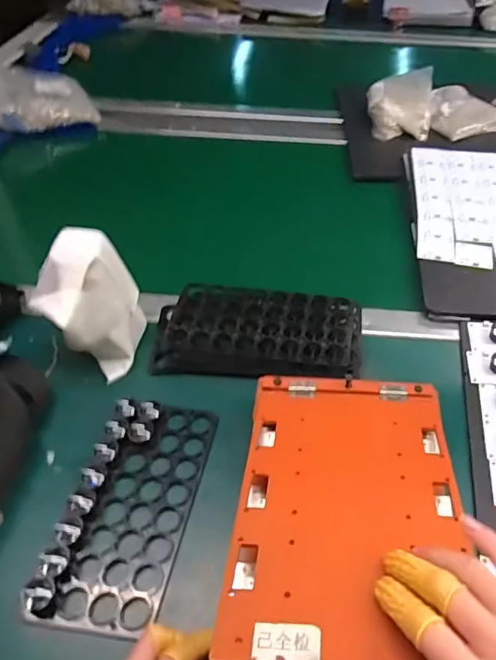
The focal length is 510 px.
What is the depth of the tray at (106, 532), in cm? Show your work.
Endpoints: (154, 400), (77, 630)
Real span ~ 20.5 cm
Apparent span = sqrt((154 - 77)**2 + (630 - 400)**2) = 243 px
Depth = focal length * real span / apparent span = 510 * 20.5 / 243 = 43.0 cm
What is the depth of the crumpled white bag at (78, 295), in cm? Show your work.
Endpoints: (47, 255), (140, 342)
Real span ~ 12.8 cm
Apparent span = sqrt((140 - 47)**2 + (342 - 255)**2) = 127 px
Depth = focal length * real span / apparent span = 510 * 12.8 / 127 = 51.4 cm
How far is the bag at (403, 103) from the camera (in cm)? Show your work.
Endpoints: (421, 68), (421, 141)
Real span ~ 13.2 cm
Apparent span = 141 - 68 = 73 px
Depth = focal length * real span / apparent span = 510 * 13.2 / 73 = 92.2 cm
